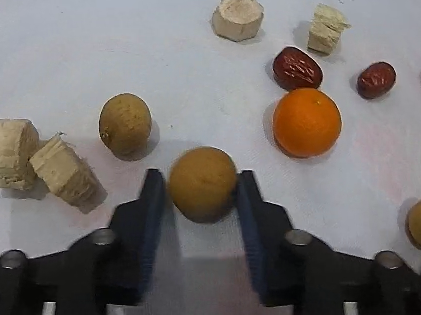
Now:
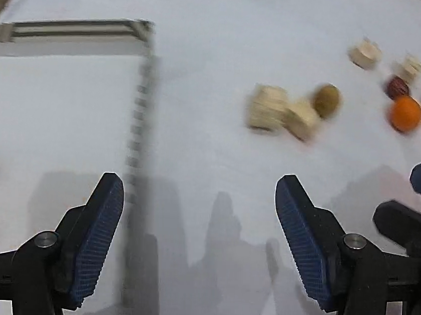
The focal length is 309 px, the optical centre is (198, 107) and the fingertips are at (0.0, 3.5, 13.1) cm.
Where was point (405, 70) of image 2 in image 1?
[314, 34]
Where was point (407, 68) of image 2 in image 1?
[317, 30]
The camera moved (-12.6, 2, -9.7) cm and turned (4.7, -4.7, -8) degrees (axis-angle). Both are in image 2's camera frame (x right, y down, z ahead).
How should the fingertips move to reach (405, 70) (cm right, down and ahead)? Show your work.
Same point in image 1: (314, 34)
Lens distortion: too large to triangulate
Depth by eye ≈ 25.9 cm
Right of the camera ≈ 20.9 cm
Down from the camera ≈ -3.7 cm
From the fingertips = (right, down, depth) - fingertips = (20.9, -3.7, 25.9) - (0.0, 3.5, 13.1) = (20.9, -7.2, 12.8) cm
If I closed now, would that point be between the fingertips? no
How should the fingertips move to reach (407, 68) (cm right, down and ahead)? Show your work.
Same point in image 1: (317, 30)
Lens distortion: too large to triangulate
Depth by eye ≈ 25.7 cm
Right of the camera ≈ 21.0 cm
Down from the camera ≈ -3.9 cm
From the fingertips = (right, down, depth) - fingertips = (21.0, -3.9, 25.7) - (0.0, 3.5, 13.1) = (21.0, -7.4, 12.6) cm
If I closed now, would that point be between the fingertips? no
